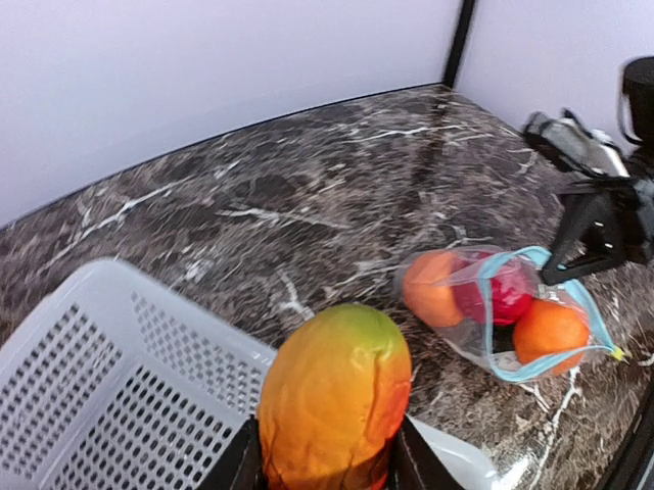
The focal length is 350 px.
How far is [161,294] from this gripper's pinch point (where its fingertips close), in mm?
183

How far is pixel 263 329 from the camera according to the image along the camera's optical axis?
13.26 inches

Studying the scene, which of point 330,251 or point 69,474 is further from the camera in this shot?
point 330,251

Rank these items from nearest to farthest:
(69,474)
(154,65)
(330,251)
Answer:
1. (69,474)
2. (330,251)
3. (154,65)

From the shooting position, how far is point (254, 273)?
1.243ft

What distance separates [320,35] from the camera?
1.825 feet

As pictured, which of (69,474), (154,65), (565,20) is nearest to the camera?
(69,474)

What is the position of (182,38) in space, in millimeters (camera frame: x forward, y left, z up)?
(428, 200, 307)

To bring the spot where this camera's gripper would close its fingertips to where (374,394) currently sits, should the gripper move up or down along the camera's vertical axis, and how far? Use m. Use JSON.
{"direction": "up", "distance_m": 0.022}

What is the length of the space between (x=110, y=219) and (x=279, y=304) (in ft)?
0.877

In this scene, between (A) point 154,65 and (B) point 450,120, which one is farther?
(B) point 450,120

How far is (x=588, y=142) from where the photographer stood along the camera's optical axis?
0.208m

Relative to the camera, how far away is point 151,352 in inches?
11.26

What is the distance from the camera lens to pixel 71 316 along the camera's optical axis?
0.231 meters

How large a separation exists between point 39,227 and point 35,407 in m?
0.312

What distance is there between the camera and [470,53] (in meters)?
0.751

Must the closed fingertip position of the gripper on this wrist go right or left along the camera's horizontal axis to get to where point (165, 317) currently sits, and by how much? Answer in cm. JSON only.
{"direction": "left", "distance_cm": 11.8}

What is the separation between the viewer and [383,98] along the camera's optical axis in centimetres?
67.9

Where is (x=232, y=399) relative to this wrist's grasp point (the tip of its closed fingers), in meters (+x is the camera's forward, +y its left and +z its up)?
(0.167, 0.072, -0.070)

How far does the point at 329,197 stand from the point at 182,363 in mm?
286

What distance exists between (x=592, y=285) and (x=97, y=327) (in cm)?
59.5

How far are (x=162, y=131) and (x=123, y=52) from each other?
15.4 centimetres

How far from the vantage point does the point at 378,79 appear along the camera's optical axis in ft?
2.334

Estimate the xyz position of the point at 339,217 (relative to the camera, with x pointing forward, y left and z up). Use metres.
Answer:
(0.442, -0.027, 0.036)

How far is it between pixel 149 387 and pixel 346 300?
216 millimetres

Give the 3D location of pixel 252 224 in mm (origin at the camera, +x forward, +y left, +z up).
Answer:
(427, 80, 28)

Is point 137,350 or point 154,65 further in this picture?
point 154,65
